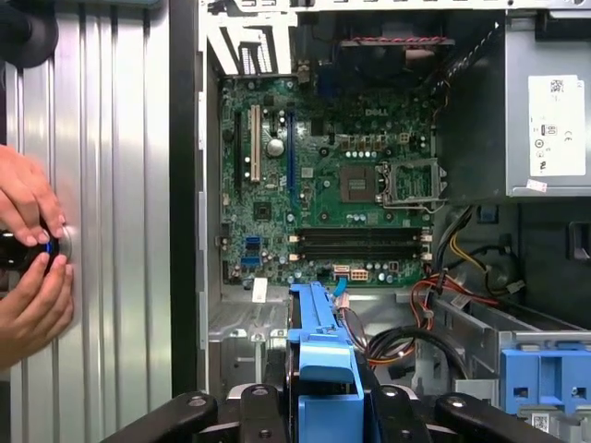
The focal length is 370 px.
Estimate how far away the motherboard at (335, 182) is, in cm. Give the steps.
Real size: about 24.6 cm
Edges: (222, 181), (441, 183)
Apparent size = sqrt((441 - 222)^2 + (183 - 181)^2) = 219 px
Distance from the camera = focal length * real size / apparent size = 370 * 24.6 / 219 = 41.6 cm
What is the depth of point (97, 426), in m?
0.450
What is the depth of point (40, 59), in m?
0.443
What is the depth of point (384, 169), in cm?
42.0
